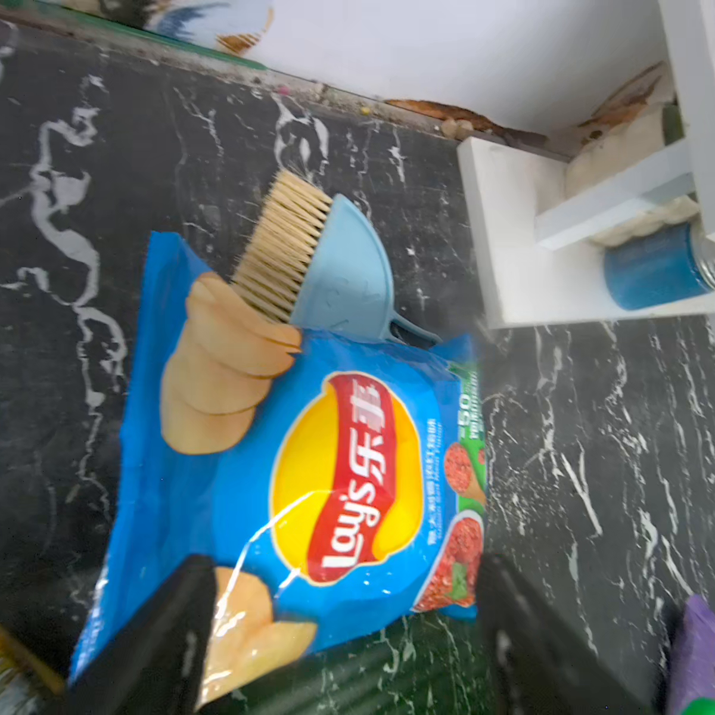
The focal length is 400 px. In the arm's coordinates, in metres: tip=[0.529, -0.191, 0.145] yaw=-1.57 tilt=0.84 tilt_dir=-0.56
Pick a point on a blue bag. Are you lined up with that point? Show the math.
Blue bag: pixel (297, 471)
Spot straight below the gripper: (281, 537)
Gap right in the picture ≈ 0.004 m
Gap up in the picture ≈ 0.020 m
Picture right, in the arm's axes = (cos(yaw), sin(yaw)) = (cos(-1.57), sin(-1.57)) = (0.001, -1.000)
Picture up, in the arm's axes = (-sin(yaw), cos(yaw)) = (1.000, 0.001)
Move = gap right × picture right + gap up × picture up = 0.004 × (0.001, -1.000) + 0.020 × (1.000, 0.001) = (0.020, -0.004) m
New position = tip + move = (0.529, -0.191) + (0.020, -0.004) = (0.549, -0.195) m
Length of the move = √(0.020² + (-0.004)²) = 0.02040 m
Lined up (within 0.02 m)? 0.02040 ≥ 0.02, so no
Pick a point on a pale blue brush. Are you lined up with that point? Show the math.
Pale blue brush: pixel (347, 266)
Spot straight below the gripper: (281, 537)
Gap right in the picture ≈ 0.069 m
Gap up in the picture ≈ 0.133 m
Picture right, in the arm's axes = (cos(yaw), sin(yaw)) = (cos(-1.57), sin(-1.57)) = (0.001, -1.000)
Picture up, in the arm's axes = (-sin(yaw), cos(yaw)) = (1.000, 0.001)
Move = gap right × picture right + gap up × picture up = 0.069 × (0.001, -1.000) + 0.133 × (1.000, 0.001) = (0.133, -0.069) m
New position = tip + move = (0.529, -0.191) + (0.133, -0.069) = (0.662, -0.260) m
Length of the move = √(0.133² + (-0.069)²) = 0.150 m
Lined up (within 0.02 m)? 0.150 ≥ 0.02, so no
